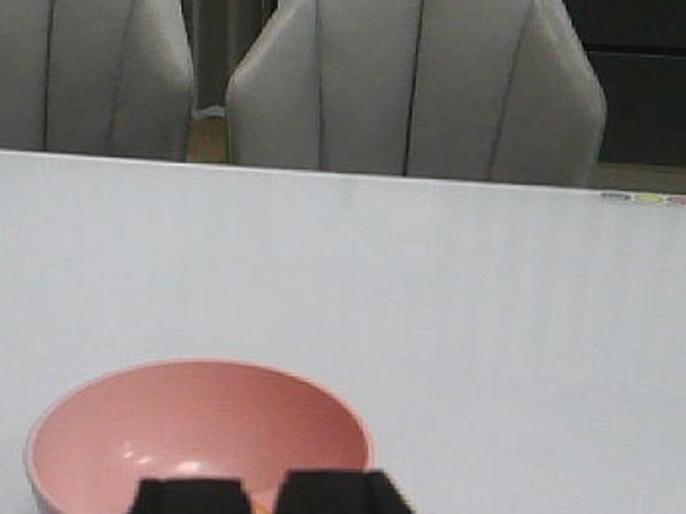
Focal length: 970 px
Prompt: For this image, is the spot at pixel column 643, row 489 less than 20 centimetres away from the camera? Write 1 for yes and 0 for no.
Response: 0

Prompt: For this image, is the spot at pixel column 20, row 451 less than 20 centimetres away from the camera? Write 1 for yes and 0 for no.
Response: 0

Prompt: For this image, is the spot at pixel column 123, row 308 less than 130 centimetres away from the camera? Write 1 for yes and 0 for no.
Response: 1

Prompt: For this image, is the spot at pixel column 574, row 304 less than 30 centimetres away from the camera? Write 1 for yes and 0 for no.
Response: 0

